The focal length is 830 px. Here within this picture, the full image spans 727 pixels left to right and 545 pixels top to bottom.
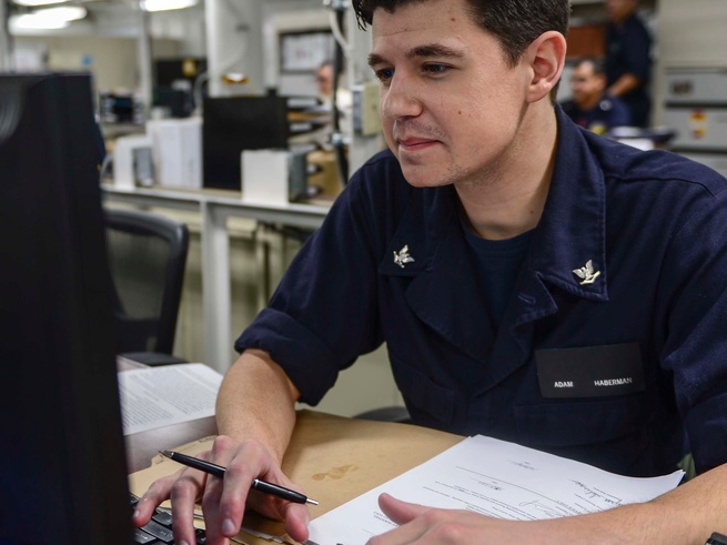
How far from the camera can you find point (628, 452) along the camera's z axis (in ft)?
3.61

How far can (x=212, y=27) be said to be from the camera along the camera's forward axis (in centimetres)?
441

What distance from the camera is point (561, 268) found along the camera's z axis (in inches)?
41.8

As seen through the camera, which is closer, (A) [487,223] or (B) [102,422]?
(B) [102,422]

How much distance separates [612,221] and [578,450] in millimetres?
302

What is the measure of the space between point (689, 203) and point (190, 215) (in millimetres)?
2544

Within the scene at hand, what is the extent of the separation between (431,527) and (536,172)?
0.64m

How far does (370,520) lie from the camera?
2.58 feet

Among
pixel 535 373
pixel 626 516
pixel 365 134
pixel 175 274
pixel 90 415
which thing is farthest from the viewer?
pixel 365 134

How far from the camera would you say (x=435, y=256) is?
116cm

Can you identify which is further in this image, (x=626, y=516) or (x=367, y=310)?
(x=367, y=310)

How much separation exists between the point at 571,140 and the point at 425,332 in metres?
0.33

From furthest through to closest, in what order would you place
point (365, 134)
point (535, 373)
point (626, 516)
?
1. point (365, 134)
2. point (535, 373)
3. point (626, 516)

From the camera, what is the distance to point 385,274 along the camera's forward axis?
1207mm

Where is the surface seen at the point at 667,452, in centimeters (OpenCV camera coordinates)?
(41, 24, 113)

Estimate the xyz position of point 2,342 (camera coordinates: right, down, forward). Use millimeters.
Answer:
(-190, 37, 427)

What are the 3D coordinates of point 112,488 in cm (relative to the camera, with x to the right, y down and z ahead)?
(-13, 11, 43)

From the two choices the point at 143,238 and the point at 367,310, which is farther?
the point at 143,238

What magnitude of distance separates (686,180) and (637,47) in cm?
511

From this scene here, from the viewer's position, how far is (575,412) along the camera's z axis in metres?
1.07

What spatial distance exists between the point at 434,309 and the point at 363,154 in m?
1.38

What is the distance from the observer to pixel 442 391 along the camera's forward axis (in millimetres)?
1155

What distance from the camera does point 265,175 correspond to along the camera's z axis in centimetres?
283
